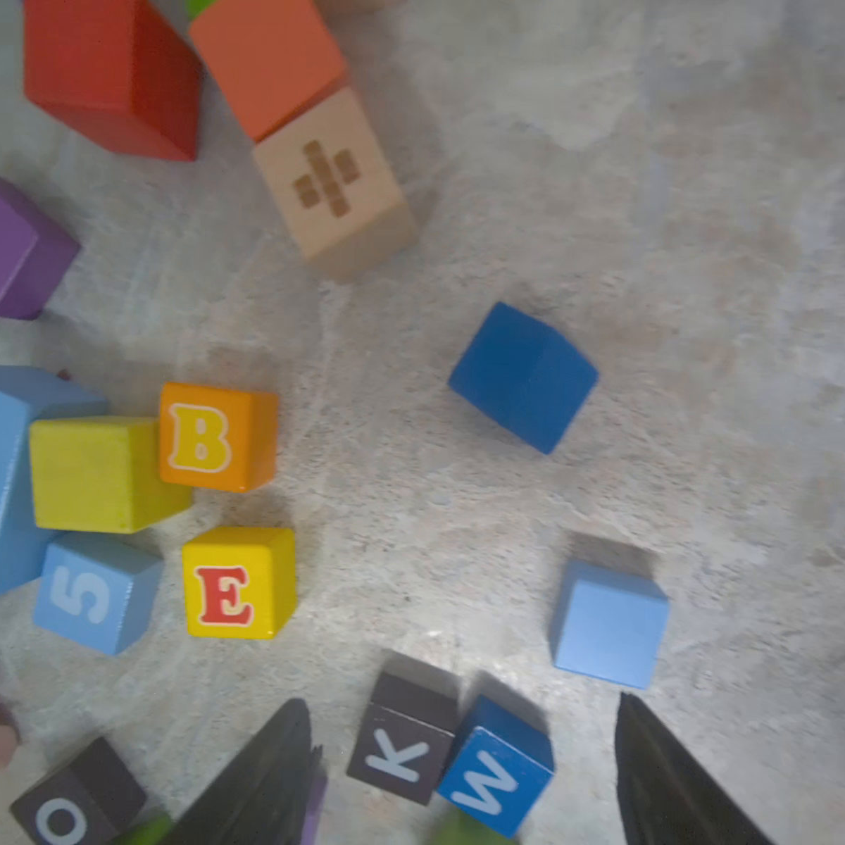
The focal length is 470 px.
Prompt: How far should I advance the hand so its fingertips are level with the blue block near (526, 377), in meters?
Response: 0.061 m

Prompt: In the photo, does the blue block near (526, 377) appear to the left of the hand? (yes/no)
Response: no

Prompt: The blue block near (526, 377) - up or down from the tool axis in the wrist image?
Response: up

